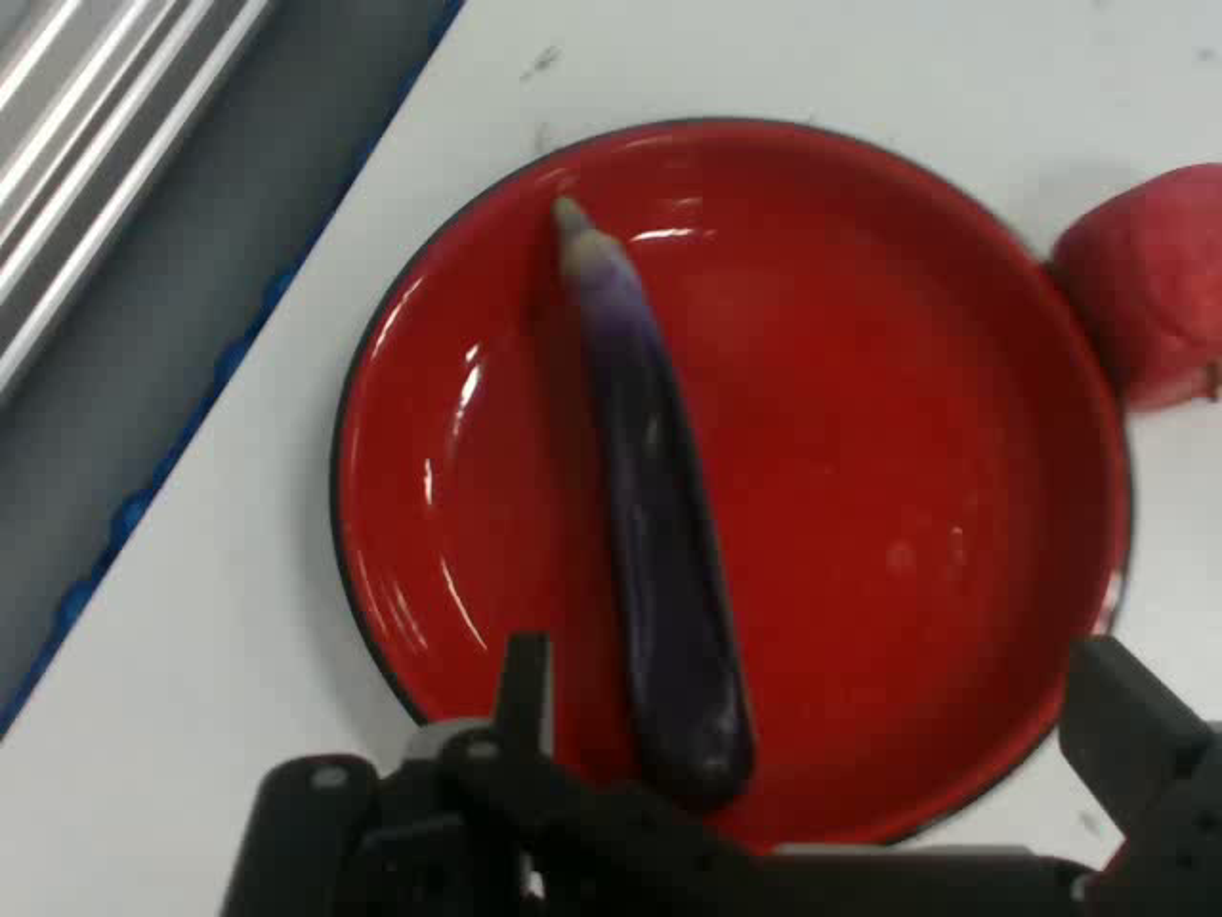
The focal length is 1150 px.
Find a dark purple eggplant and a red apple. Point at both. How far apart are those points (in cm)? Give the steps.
Dark purple eggplant: pixel (659, 556), depth: about 35.1 cm
Red apple: pixel (1156, 289), depth: about 35.2 cm
Difference in the image plane: about 17.0 cm
Depth difference = 35.2 - 35.1 = 0.1 cm
Total distance = sqrt(difference in the image plane^2 + depth difference^2) = sqrt(17.0^2 + 0.1^2) = 17.0 cm
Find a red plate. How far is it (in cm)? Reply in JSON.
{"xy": [898, 440], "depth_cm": 38.0}
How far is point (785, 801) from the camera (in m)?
0.33
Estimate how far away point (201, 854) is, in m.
0.35
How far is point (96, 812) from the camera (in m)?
0.36
